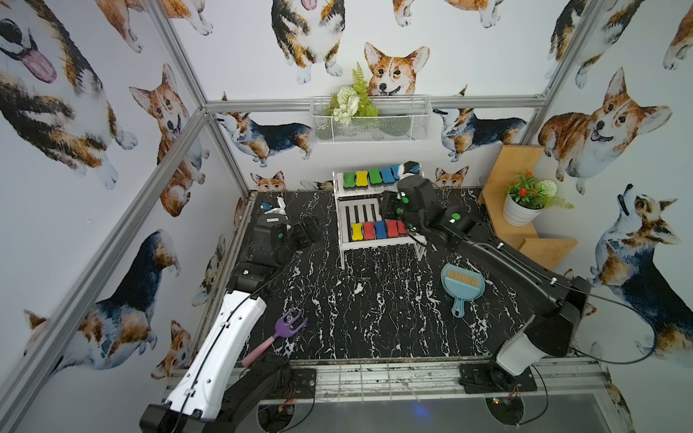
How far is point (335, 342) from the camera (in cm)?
82.5
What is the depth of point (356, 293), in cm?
92.6
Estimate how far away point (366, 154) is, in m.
1.135
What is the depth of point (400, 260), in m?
1.010
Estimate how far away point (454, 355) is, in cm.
80.2
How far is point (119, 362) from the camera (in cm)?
60.3
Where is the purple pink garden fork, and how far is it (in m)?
(284, 328), 0.852 m
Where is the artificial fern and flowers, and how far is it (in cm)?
(349, 103), 80.5 cm
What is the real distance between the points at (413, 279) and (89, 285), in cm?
83.1
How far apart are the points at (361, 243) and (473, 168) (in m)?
0.674
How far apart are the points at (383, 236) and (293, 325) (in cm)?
40.4
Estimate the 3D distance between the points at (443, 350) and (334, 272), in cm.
43.1
